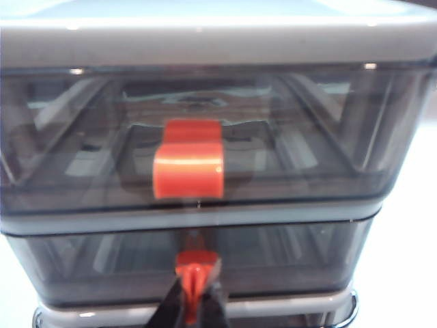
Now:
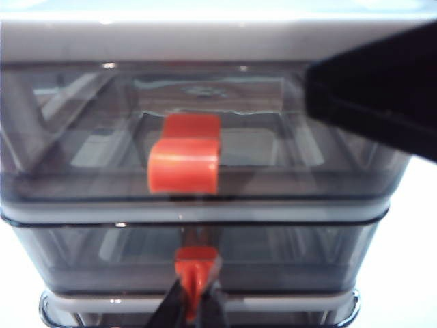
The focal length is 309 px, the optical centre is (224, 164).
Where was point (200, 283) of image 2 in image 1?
moved
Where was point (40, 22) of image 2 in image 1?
moved
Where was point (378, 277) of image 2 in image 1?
[377, 306]
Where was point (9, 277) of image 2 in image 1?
out of view
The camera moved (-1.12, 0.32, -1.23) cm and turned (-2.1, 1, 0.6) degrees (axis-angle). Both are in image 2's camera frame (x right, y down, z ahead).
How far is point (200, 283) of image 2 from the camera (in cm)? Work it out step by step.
In image 1: it moved, so can't triangulate
Estimated depth ≈ 10.2 cm
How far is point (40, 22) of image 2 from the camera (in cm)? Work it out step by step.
In image 1: it moved, so can't triangulate
Estimated depth ≈ 7.0 cm
